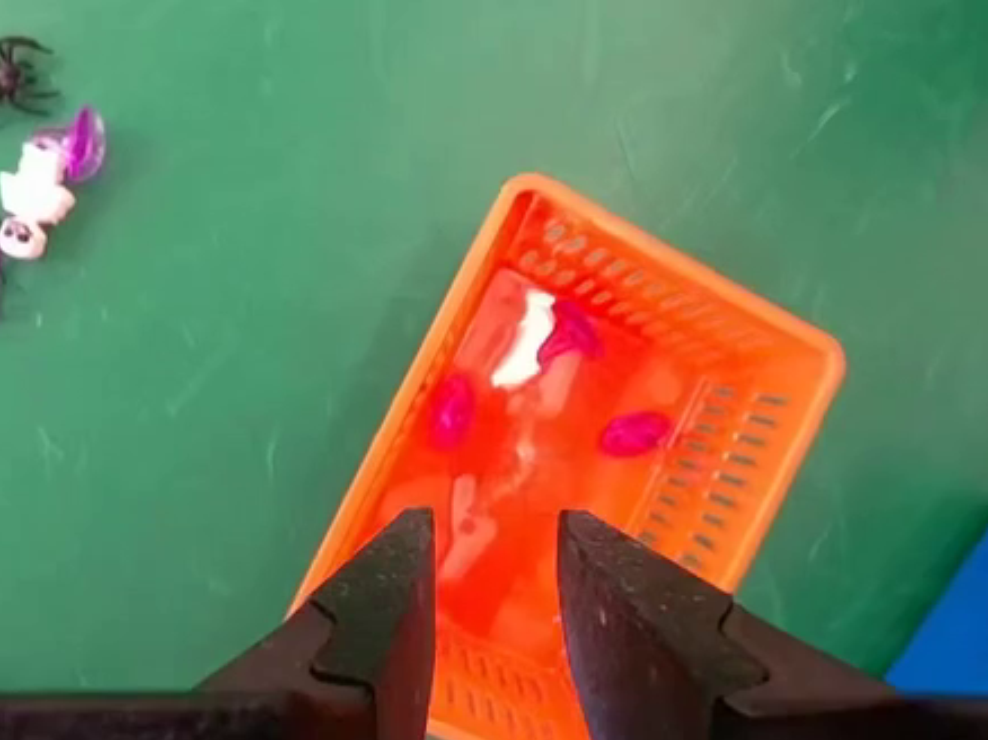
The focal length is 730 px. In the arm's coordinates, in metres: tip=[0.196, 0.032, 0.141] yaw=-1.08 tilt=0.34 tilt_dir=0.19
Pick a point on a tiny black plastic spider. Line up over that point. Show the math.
Tiny black plastic spider: at (3, 75)
Going straight down, the gripper lands at: (421, 456)
Error right in the picture: about -0.136 m
Error up in the picture: about 0.125 m
Picture right, in the arm's axes = (cos(yaw), sin(yaw)) = (cos(-1.08), sin(-1.08)) = (0.471, -0.882)
Picture up, in the arm's axes = (-sin(yaw), cos(yaw)) = (0.882, 0.471)
Move = error right * picture right + error up * picture up = -0.136 * (0.471, -0.882) + 0.125 * (0.882, 0.471) = (0.046, 0.179) m
Goal = tip + move = (0.196, 0.032) + (0.046, 0.179) = (0.242, 0.211) m
Distance to move = sqrt(0.046^2 + 0.179^2) = 0.185 m
Already lined up (within 0.02 m)? 0.185 >= 0.02, so no
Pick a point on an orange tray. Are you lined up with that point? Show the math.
Orange tray: at (709, 359)
Going straight down, the gripper lands at: (421, 456)
Error right in the picture: about 0.097 m
Error up in the picture: about 0.033 m
Picture right, in the arm's axes = (cos(yaw), sin(yaw)) = (cos(-1.08), sin(-1.08)) = (0.471, -0.882)
Picture up, in the arm's axes = (-sin(yaw), cos(yaw)) = (0.882, 0.471)
Move = error right * picture right + error up * picture up = 0.097 * (0.471, -0.882) + 0.033 * (0.882, 0.471) = (0.075, -0.070) m
Goal = tip + move = (0.196, 0.032) + (0.075, -0.070) = (0.271, -0.038) m
Distance to move = sqrt(0.075^2 + (-0.070)^2) = 0.103 m
Lined up (within 0.02 m)? 0.103 >= 0.02, so no
